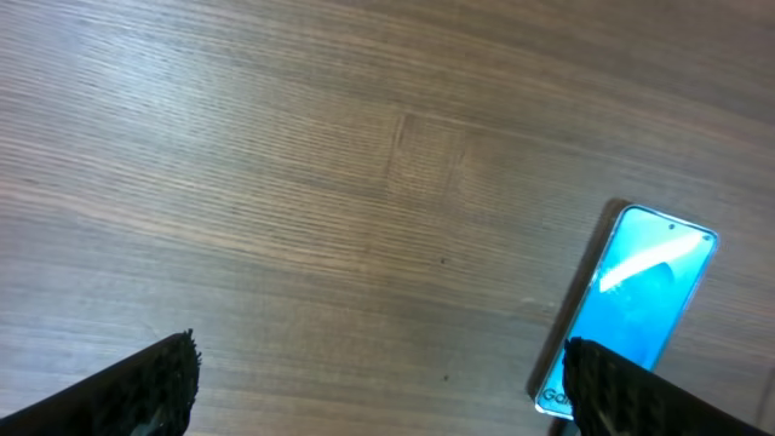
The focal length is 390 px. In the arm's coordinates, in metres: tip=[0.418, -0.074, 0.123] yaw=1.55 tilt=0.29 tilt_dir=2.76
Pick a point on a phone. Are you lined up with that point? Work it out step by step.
Phone: pixel (660, 247)
Where the gripper would land: (362, 233)
Offset right in the image ≈ 0.185 m
Offset up in the image ≈ -0.010 m
Image right, in the arm's axes = (cos(yaw), sin(yaw)) = (cos(1.55), sin(1.55)) = (0.021, 1.000)
Image up, in the arm's axes = (-sin(yaw), cos(yaw)) = (-1.000, 0.021)
Move = offset right × image right + offset up × image up = 0.185 × (0.021, 1.000) + (-0.010) × (-1.000, 0.021) = (0.014, 0.185) m
Target = tip + move = (0.418, -0.074) + (0.014, 0.185) = (0.432, 0.111) m
Distance to move = √(0.014² + 0.185²) = 0.186 m
Lined up (within 0.02 m)? 0.186 ≥ 0.02, so no
